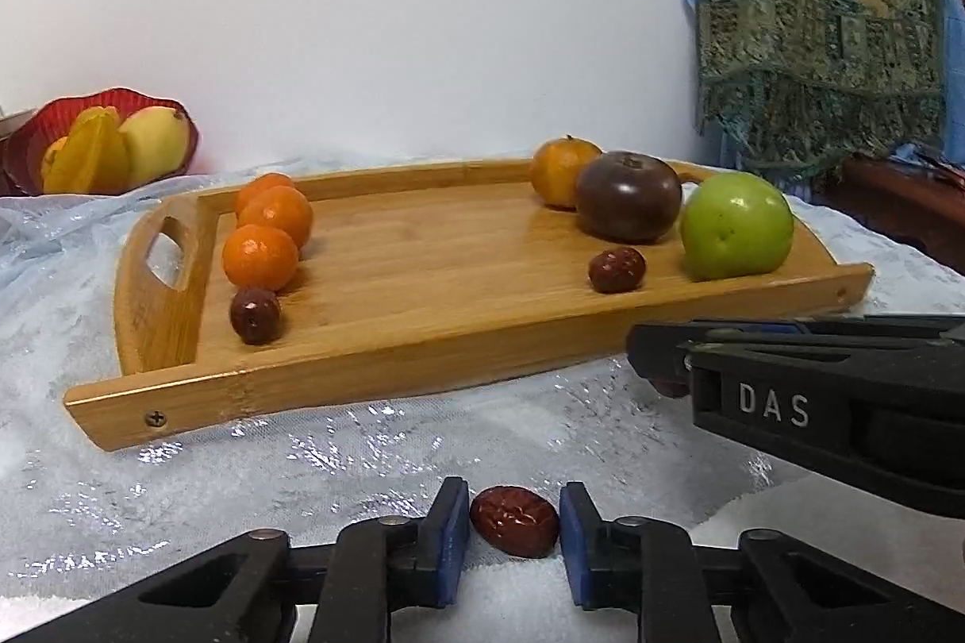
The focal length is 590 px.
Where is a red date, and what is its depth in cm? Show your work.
Location: (513, 521)
Opposite edges: (500, 550), (530, 490)
Size in the image = √((530 - 500)² + (550 - 490)²) = 67 px
Physical size ≈ 1.7 cm
Depth = focal length × physical size / size in the image = 590 × 1.7 / 67 = 15.0 cm
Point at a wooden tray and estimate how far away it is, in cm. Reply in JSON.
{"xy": [440, 360], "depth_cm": 20.4}
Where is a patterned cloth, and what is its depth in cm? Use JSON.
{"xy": [814, 2], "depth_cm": 70.2}
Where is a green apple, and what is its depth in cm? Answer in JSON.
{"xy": [737, 235], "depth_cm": 26.0}
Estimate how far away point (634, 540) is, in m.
0.104
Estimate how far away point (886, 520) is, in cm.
16.5
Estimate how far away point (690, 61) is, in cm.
80.9
